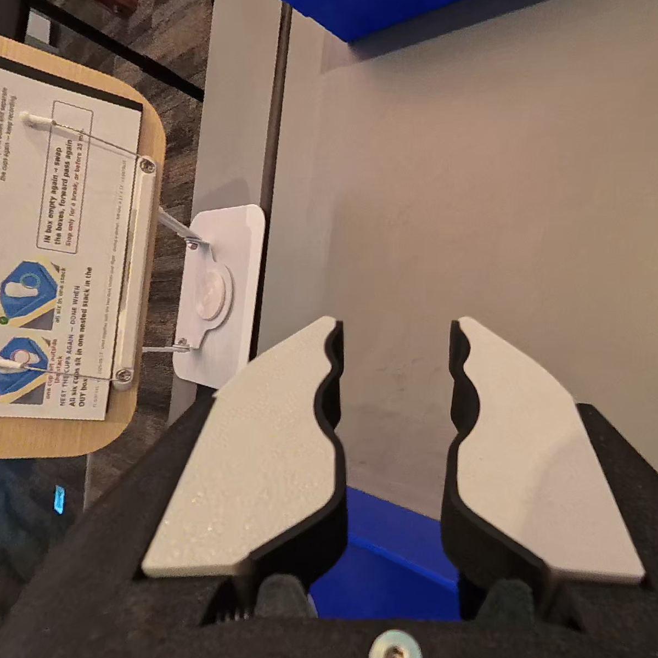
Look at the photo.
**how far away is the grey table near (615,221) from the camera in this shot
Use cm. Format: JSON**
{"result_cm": 27.1}

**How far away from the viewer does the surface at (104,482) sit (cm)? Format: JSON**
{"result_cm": 258.6}

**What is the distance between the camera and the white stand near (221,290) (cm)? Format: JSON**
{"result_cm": 57.3}

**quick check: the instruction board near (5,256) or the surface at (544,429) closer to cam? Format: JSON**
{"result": "surface at (544,429)"}

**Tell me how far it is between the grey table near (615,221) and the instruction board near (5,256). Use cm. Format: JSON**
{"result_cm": 47.1}

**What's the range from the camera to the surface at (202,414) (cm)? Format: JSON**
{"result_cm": 9.3}

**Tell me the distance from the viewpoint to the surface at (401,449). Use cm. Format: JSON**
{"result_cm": 37.4}

